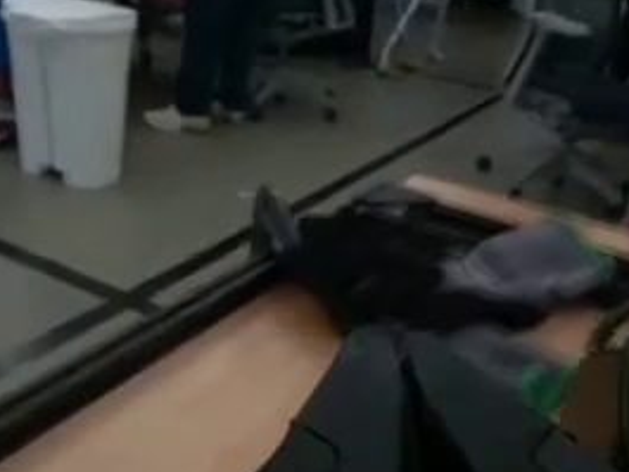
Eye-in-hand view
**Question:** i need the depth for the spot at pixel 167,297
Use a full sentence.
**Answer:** The estimated depth of the spot at pixel 167,297 from the camera is 209.8 centimeters.

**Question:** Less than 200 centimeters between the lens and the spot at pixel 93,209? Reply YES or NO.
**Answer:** NO.

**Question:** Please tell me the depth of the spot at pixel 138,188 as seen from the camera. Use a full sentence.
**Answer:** The picture puts the spot at pixel 138,188 at a depth of 278.7 centimeters.

